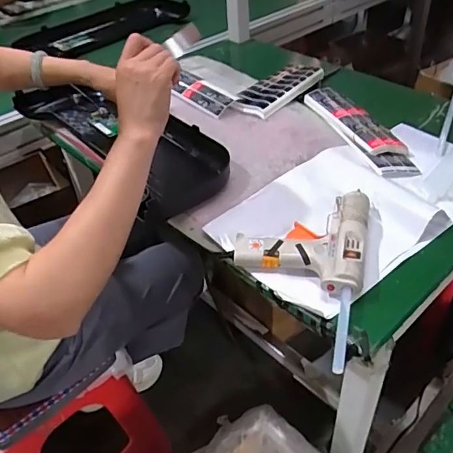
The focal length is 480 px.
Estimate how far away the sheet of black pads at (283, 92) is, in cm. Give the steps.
Endpoints: (243, 112), (317, 66)
Actual span ≈ 17.7 cm
Apparent span = √((317 - 243)² + (112 - 66)²) = 87 px
Depth = focal length · actual span / apparent span = 480 · 17.7 / 87 = 97.7 cm
